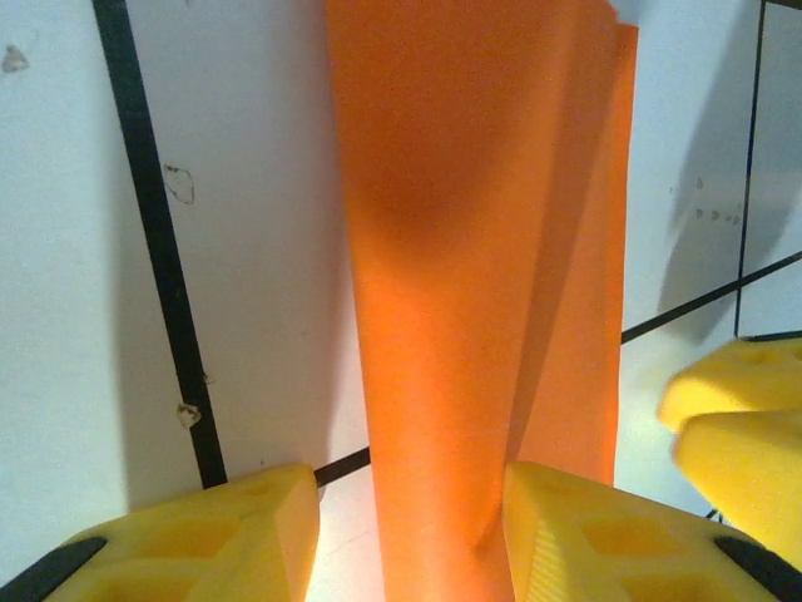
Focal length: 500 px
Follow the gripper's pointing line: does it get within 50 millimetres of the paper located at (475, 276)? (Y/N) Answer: Y.
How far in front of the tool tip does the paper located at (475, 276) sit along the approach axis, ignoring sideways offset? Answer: 0.7 inches.
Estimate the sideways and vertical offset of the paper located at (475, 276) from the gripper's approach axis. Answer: Right 0.5 inches / up 1.4 inches.
